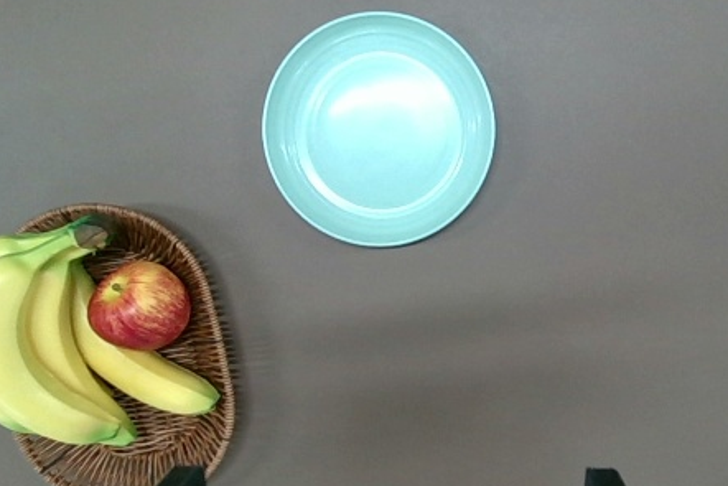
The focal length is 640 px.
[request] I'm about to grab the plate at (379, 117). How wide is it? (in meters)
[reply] Approx. 0.198 metres
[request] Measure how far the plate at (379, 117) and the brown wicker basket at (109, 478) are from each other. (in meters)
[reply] Approx. 0.419 metres
